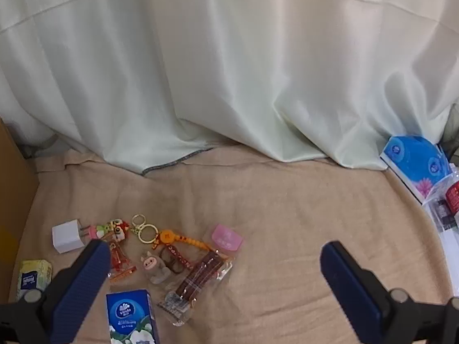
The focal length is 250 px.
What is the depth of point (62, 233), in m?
0.308
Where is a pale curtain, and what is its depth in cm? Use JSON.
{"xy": [215, 34], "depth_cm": 24.5}
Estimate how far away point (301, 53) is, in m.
0.301
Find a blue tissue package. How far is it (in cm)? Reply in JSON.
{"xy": [416, 161], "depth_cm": 33.2}
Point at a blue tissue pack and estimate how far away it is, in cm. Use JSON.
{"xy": [132, 320], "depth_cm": 23.6}
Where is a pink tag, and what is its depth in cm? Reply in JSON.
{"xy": [227, 238], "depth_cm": 31.2}
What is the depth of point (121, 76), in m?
0.349
